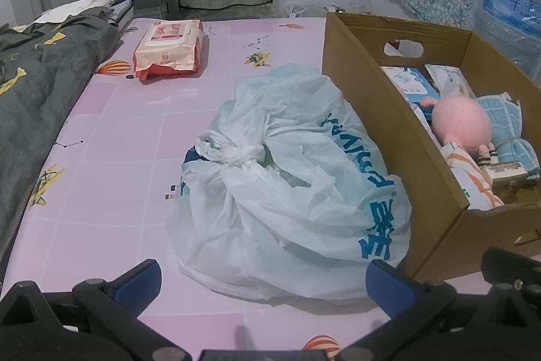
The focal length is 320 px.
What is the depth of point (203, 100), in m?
0.457
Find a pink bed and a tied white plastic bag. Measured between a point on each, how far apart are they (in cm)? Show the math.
Pink bed: pixel (111, 162), depth ≈ 36.2 cm
Tied white plastic bag: pixel (286, 187), depth ≈ 22.2 cm
Difference across the image ≈ 20.6 cm
Depth difference = 36.2 - 22.2 = 14.0 cm
Straight-line distance = √(difference across the image² + depth difference²) = √(20.6² + 14.0²) = 24.9 cm
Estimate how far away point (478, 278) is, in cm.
26.2
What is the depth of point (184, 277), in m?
0.270
